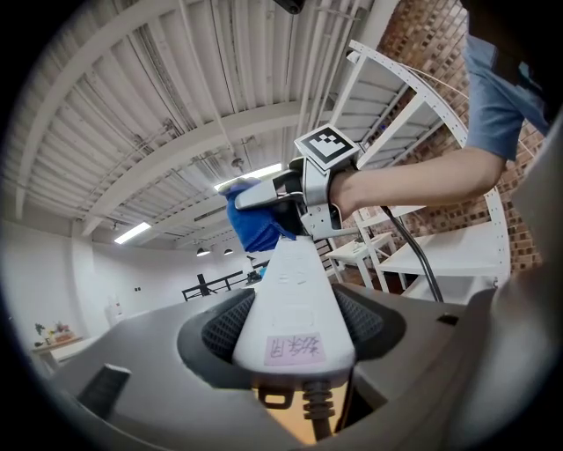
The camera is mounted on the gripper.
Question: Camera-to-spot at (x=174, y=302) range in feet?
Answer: 9.0 ft

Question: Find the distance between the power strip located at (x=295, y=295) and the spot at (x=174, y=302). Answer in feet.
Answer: 15.4 ft

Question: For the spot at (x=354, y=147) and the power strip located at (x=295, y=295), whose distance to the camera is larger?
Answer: The spot at (x=354, y=147)

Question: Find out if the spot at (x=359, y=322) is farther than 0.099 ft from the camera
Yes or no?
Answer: Yes

